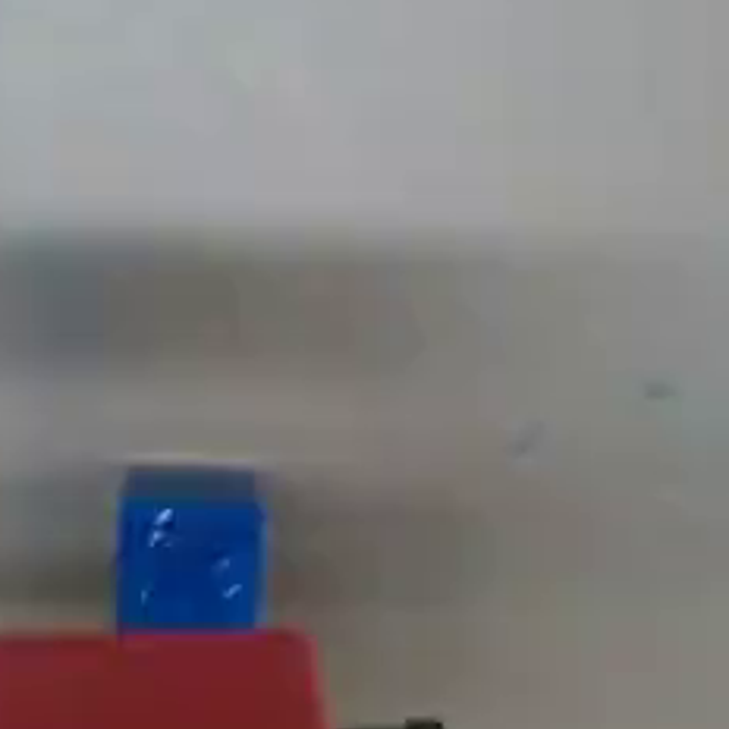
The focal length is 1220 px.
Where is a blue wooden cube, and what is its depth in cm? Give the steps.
Position in the image: (186, 551)
Edge pixels: (117, 548), (265, 548)
Apparent size = 265 - 117 = 148 px
Actual size ≈ 3.2 cm
Depth = focal length · actual size / apparent size = 1220 · 3.2 / 148 = 26.4 cm
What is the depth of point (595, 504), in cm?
30.2
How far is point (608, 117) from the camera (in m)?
0.286
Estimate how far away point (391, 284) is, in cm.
29.1
